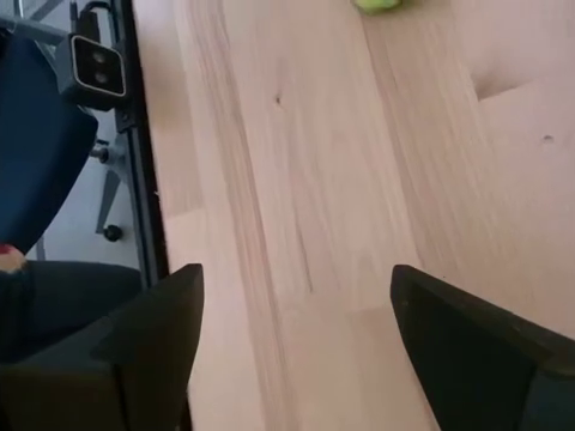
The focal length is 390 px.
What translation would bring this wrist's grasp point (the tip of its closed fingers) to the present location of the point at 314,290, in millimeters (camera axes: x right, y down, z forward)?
(11, 26, 130)

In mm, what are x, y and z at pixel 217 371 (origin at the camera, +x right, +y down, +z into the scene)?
(-50, 111, 274)

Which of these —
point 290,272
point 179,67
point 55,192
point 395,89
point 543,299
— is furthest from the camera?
point 55,192

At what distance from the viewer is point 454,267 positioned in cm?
20.2

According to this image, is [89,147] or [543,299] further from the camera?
[89,147]

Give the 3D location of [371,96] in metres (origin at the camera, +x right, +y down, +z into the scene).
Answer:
(0.048, -0.068, 0.227)

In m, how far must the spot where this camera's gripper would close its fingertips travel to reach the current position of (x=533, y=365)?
0.058

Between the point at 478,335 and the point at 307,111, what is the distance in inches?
7.69

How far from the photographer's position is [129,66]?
32.6 cm

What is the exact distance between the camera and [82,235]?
1.455 metres

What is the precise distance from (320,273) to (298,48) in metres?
0.144

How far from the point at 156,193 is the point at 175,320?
0.261 m

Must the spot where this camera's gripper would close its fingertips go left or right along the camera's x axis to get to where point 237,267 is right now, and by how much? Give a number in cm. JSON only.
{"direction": "left", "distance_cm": 3.9}

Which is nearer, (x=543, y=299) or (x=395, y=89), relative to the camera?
(x=543, y=299)

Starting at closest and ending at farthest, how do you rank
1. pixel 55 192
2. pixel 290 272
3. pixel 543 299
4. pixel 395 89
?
pixel 543 299 → pixel 395 89 → pixel 290 272 → pixel 55 192

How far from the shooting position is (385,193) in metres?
0.221

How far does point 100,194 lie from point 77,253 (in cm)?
26.3

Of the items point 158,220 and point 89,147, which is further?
point 89,147

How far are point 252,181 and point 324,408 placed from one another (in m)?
0.149

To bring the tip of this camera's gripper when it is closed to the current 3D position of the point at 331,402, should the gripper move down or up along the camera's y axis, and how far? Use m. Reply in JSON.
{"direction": "down", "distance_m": 0.091}

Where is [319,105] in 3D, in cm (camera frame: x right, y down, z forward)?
(1.9, -6.8, 24.3)

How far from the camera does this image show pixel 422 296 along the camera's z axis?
93 millimetres

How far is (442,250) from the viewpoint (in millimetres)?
205

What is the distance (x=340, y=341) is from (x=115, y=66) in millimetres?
274

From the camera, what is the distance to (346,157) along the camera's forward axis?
233 mm

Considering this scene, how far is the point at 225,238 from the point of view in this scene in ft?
0.901

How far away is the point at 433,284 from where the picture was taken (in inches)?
3.63
